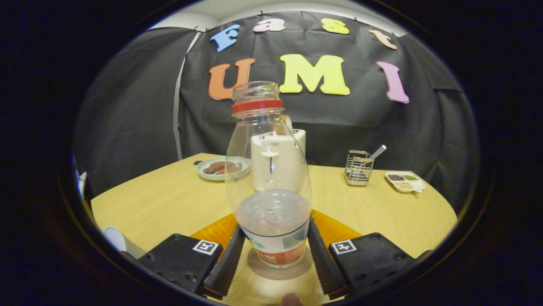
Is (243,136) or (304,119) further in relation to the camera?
(304,119)

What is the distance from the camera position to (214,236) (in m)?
0.085

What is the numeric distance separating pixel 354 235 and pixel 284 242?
5.5 cm

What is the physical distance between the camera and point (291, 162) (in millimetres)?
83

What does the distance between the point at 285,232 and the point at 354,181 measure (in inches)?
13.96

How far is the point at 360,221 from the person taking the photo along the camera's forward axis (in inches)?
8.31

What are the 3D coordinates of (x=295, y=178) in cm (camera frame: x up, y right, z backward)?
(-1.4, 1.2, -8.5)

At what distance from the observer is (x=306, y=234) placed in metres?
0.103

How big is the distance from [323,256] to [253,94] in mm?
123

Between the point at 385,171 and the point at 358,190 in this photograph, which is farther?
the point at 385,171

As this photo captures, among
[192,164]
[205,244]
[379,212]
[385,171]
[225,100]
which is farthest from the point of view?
[225,100]

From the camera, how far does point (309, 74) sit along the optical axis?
0.534m

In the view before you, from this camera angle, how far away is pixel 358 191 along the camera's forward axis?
1.047 ft

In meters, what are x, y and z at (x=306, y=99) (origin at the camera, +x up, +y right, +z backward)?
(0.305, 0.142, -0.568)

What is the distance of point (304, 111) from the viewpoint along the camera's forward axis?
58.3 centimetres

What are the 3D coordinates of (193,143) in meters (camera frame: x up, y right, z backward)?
(0.115, -0.563, -0.834)

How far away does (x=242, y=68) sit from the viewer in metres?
0.626

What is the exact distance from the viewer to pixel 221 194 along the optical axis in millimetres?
322

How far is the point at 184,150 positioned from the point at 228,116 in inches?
19.38

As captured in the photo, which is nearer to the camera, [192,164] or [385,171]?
[385,171]

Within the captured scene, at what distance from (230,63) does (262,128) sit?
2.969 ft

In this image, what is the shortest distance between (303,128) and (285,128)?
54.3 centimetres

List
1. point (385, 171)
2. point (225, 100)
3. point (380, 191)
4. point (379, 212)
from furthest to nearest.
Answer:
point (225, 100)
point (385, 171)
point (380, 191)
point (379, 212)
